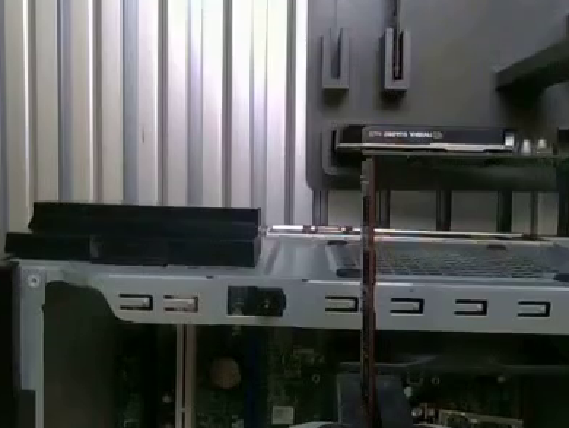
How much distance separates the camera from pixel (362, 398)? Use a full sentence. The camera is separated from pixel (362, 398) by 145 millimetres.
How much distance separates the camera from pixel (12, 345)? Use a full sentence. The camera is separated from pixel (12, 345) by 200 millimetres.
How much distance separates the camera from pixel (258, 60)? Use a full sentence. The camera is separated from pixel (258, 60) by 358 millimetres.
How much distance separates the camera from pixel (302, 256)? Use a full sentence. The camera is separated from pixel (302, 256) by 250 millimetres.
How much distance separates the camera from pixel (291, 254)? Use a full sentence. The camera is separated from pixel (291, 254) by 254 millimetres.
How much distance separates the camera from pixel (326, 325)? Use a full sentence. The camera is separated from pixel (326, 325) by 194 millimetres.
